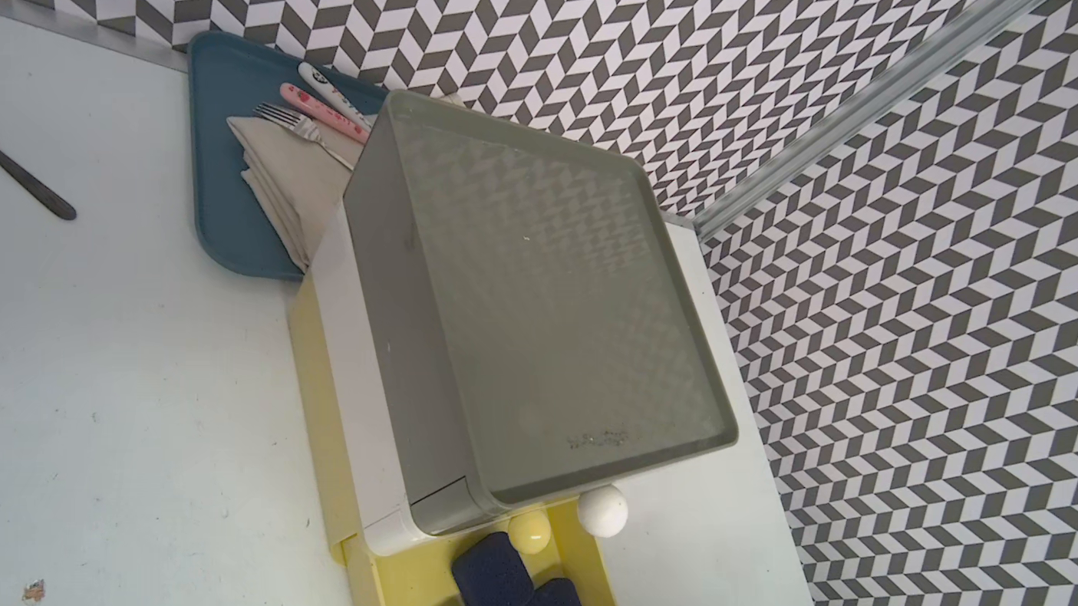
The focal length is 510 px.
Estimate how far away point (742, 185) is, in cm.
85.3
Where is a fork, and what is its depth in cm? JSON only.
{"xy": [268, 112], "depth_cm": 44.9}
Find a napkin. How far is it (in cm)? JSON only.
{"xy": [295, 176], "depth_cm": 42.5}
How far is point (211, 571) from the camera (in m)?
0.331
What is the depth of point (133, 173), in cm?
38.3
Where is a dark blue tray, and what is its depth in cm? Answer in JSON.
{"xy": [238, 70], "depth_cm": 44.8}
